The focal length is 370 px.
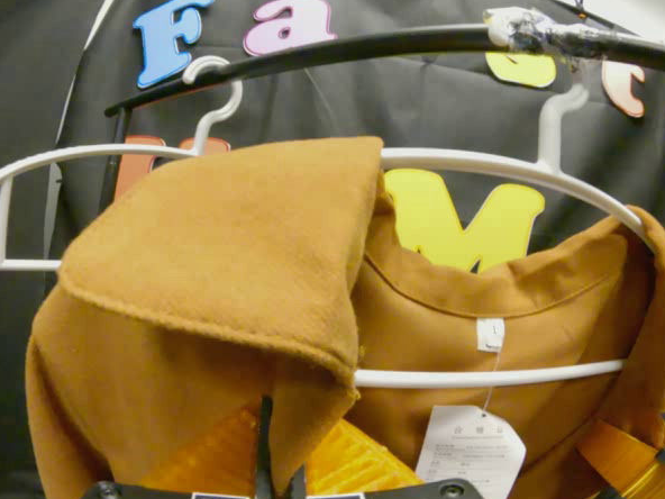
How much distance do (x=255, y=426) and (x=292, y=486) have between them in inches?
1.35

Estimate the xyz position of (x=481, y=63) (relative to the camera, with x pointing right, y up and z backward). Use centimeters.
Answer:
(32.5, 42.8, -60.0)

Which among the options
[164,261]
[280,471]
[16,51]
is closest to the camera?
[164,261]

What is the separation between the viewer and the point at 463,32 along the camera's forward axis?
125 mm

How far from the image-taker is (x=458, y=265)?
61.3 cm

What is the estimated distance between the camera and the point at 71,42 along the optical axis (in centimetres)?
57.4

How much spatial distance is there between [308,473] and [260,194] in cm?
8.7

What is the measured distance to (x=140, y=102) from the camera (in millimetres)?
285

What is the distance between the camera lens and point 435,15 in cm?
60.6

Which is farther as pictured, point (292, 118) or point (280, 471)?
point (292, 118)

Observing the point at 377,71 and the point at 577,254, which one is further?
the point at 377,71

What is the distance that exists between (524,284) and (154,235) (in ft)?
0.484

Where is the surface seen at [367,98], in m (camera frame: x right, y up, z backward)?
(0.077, 0.333, -0.639)

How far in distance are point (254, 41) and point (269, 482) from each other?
2.797 feet

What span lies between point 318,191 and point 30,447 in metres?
1.066

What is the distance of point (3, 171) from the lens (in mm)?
119

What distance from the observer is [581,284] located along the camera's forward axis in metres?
0.132

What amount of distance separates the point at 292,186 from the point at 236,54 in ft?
2.542

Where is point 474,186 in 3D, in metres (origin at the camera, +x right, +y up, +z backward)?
(0.261, 0.127, -0.602)

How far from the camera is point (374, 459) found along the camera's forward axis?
0.090 metres

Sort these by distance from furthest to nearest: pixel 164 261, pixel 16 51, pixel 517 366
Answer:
pixel 16 51
pixel 517 366
pixel 164 261

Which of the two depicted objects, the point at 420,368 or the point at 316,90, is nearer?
the point at 420,368

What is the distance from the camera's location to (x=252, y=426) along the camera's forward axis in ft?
0.341
